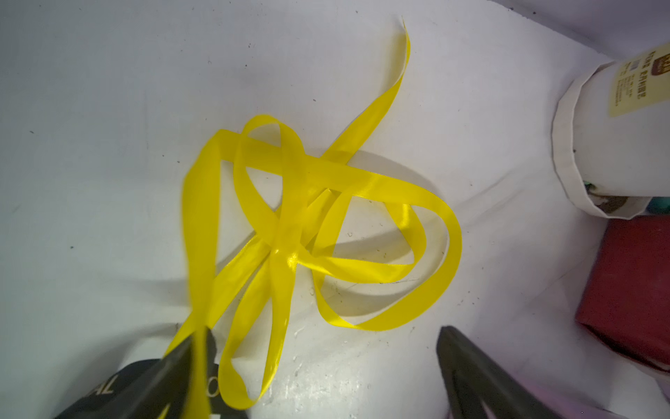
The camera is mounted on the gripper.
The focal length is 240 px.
Sideways move to line up with the yellow ribbon @ (290, 218), please. Roughly is fine. Answer: 3 cm to the left, more or less.
How much further along its pointing direction must the tool tip go to reach the level of the yellow ribbon @ (290, 218)? Roughly is fine. Answer: I'd say 10 cm.
